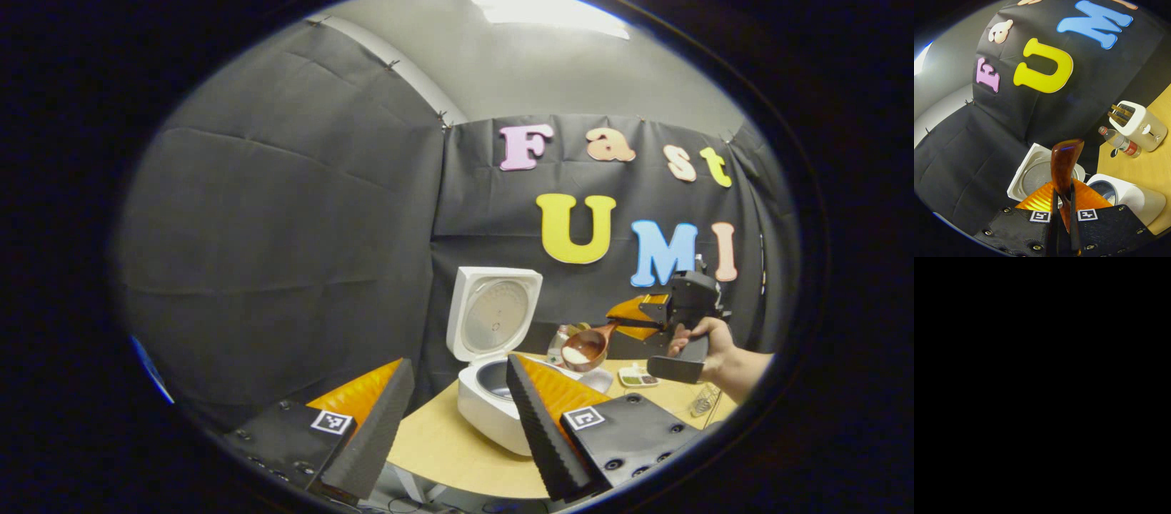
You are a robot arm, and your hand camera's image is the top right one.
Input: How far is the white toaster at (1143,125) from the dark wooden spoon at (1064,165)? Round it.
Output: I'd say 34 cm.
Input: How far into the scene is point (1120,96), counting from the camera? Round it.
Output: Its depth is about 46 cm.
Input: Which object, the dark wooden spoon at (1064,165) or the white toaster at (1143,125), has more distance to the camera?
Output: I'd go with the white toaster.
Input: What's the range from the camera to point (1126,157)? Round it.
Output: Point (1126,157) sits about 43 cm away.
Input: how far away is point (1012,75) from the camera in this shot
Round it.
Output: Around 68 cm.
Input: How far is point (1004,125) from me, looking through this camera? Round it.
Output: Approximately 108 cm.
